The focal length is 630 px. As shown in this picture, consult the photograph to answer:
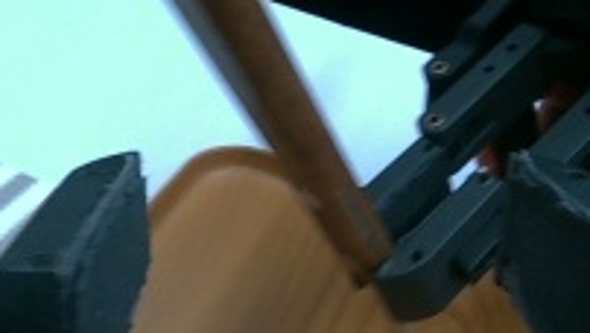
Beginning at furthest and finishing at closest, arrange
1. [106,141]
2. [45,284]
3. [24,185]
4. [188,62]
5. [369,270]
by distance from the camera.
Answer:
1. [188,62]
2. [106,141]
3. [24,185]
4. [369,270]
5. [45,284]

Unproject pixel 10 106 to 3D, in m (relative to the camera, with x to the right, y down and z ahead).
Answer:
(-0.160, -0.034, 0.347)

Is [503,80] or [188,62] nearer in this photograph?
[503,80]

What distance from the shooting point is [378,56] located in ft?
1.56

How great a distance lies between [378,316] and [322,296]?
0.03 metres

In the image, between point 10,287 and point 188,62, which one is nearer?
point 10,287

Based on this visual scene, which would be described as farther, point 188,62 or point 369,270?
point 188,62

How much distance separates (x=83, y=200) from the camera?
8.3 centimetres

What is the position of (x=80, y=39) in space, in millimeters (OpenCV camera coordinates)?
(-144, -85, 416)

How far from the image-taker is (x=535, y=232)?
9.1cm

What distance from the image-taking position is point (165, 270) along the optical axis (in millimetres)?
273

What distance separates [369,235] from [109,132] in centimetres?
23.2

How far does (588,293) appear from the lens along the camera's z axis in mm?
79

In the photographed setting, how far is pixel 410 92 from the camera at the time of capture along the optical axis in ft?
1.45

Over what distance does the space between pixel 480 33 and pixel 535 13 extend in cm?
1.7

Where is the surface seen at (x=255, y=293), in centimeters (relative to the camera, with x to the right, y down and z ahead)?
(-1.7, 5.5, 27.3)

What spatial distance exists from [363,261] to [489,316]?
158 mm

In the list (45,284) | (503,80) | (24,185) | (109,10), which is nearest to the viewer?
(45,284)

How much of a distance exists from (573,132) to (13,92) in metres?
0.31

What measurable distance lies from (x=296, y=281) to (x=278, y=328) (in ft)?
0.09

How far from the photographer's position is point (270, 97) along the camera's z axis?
0.398ft

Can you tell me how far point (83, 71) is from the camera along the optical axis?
1.274 feet

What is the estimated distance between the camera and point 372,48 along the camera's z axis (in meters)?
0.48
